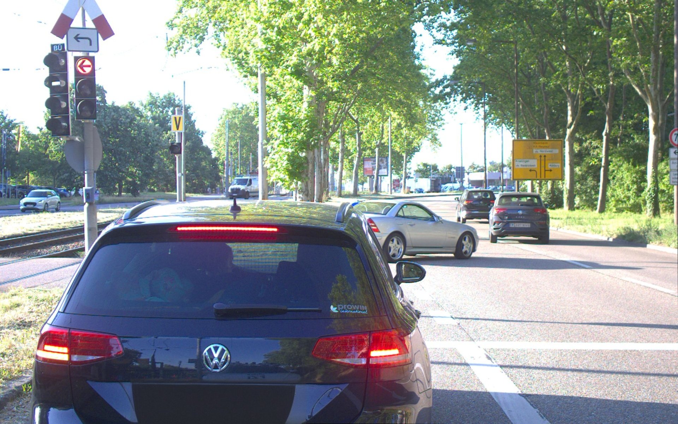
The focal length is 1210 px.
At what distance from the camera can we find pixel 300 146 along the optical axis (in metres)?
40.6

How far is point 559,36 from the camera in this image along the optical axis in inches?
2469

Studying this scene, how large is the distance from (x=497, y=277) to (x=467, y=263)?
3.88 m

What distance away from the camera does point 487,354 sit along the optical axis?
11275 mm

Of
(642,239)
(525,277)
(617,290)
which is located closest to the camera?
(617,290)

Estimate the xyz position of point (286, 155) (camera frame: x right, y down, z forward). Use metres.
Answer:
(-1.72, -1.75, 41.26)

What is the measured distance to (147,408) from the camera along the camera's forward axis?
4586mm

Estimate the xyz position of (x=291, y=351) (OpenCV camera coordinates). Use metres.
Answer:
(-0.18, 0.56, 4.75)

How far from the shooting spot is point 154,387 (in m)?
4.75

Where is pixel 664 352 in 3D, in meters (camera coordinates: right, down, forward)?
(3.11, 1.37, 11.51)

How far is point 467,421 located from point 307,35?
34.5 m

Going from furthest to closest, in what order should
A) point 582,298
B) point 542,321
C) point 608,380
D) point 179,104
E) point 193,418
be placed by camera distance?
point 179,104
point 582,298
point 542,321
point 608,380
point 193,418

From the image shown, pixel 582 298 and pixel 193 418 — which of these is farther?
pixel 582 298

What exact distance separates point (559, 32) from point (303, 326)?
6136cm

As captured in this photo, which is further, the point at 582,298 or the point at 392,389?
the point at 582,298

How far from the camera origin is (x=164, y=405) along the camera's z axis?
186 inches

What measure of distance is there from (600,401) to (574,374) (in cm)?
130

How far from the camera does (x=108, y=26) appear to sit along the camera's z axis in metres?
15.5

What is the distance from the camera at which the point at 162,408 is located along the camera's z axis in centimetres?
480

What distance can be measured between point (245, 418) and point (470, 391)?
510 centimetres

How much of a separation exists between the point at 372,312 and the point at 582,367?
5.99 meters

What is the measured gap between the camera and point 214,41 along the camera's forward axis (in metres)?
62.6
